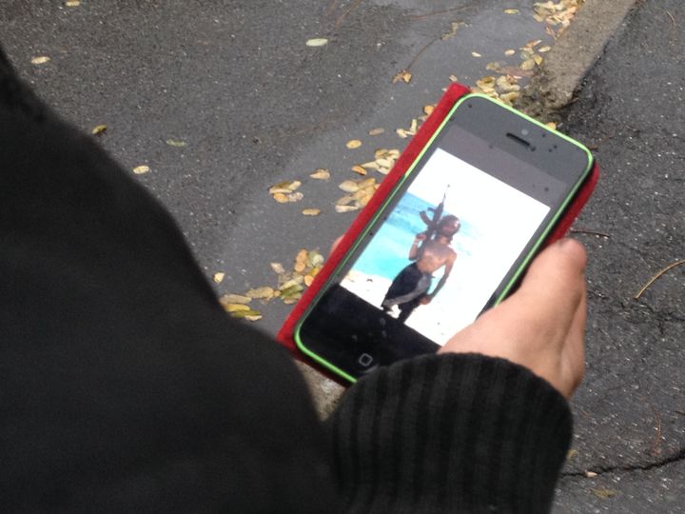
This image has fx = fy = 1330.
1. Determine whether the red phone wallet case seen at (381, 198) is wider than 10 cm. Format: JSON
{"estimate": false}
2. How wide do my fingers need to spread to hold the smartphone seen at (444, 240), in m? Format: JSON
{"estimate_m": 0.055}
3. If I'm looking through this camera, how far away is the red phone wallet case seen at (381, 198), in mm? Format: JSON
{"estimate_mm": 479}
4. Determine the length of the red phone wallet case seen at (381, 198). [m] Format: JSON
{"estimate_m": 0.132}
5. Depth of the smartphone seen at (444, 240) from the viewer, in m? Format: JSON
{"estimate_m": 0.475}
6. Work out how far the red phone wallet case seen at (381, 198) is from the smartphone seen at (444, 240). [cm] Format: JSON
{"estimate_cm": 2.7}
